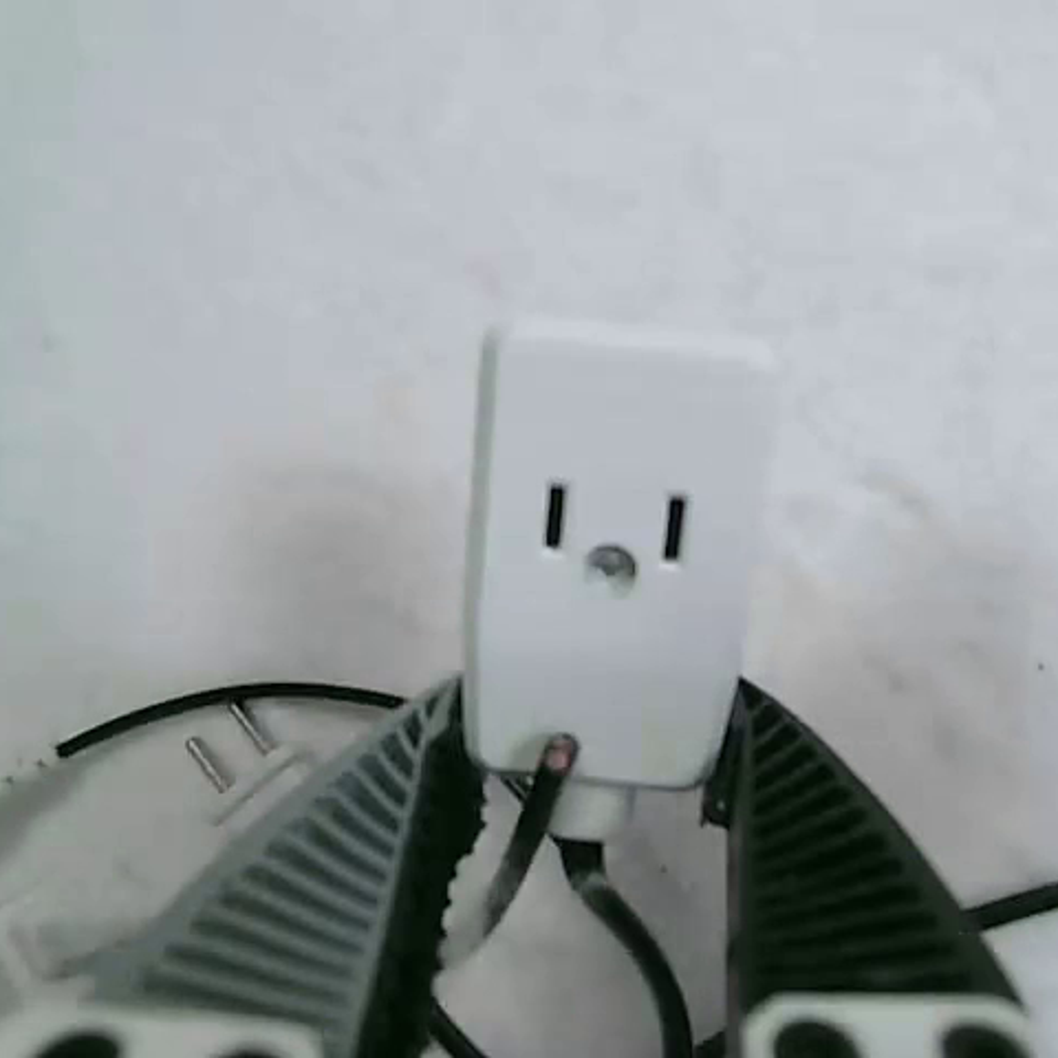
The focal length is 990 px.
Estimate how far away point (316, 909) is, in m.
0.086
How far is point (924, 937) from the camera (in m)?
0.085
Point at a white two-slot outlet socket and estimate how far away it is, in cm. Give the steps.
Position in the image: (622, 452)
Edges: (589, 779), (634, 331)
Apparent size = √((634 - 589)² + (779 - 331)²) = 450 px
Physical size ≈ 4.9 cm
Depth = focal length · physical size / apparent size = 990 · 4.9 / 450 = 10.8 cm
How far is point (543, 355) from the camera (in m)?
0.101
